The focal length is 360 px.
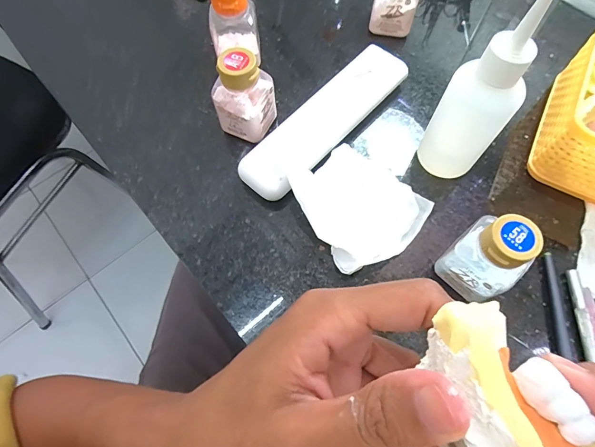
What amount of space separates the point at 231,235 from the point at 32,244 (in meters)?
0.96

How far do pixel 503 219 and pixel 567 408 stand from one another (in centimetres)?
13.4

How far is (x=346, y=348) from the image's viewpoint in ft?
0.46

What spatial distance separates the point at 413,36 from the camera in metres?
0.56

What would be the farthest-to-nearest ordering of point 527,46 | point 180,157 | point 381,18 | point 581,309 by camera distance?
1. point 381,18
2. point 180,157
3. point 581,309
4. point 527,46

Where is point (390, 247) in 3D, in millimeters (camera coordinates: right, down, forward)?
(72, 18, 277)

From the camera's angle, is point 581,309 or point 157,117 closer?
point 581,309

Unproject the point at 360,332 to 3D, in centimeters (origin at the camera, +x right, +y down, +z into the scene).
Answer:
(2.4, 4.2, 13.9)

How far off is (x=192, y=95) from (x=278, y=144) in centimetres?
10.8

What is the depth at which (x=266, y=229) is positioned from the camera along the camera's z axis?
29.0cm

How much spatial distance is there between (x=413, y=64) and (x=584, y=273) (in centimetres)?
23.5

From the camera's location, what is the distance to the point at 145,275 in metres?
1.18

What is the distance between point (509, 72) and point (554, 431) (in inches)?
7.48

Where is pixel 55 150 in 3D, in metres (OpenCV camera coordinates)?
(-0.525, -0.159, 0.779)

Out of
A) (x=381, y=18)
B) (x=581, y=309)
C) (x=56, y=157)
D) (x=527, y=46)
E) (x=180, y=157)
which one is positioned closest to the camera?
(x=527, y=46)

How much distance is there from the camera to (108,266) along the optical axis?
1.10m

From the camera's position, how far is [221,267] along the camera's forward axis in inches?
10.96

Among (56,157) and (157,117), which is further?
(56,157)

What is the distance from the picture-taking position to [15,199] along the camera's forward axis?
751 millimetres

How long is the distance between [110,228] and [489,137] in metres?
1.06

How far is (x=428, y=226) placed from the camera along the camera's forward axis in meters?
0.29

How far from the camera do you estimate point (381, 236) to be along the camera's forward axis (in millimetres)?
280

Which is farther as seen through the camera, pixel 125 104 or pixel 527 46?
pixel 125 104
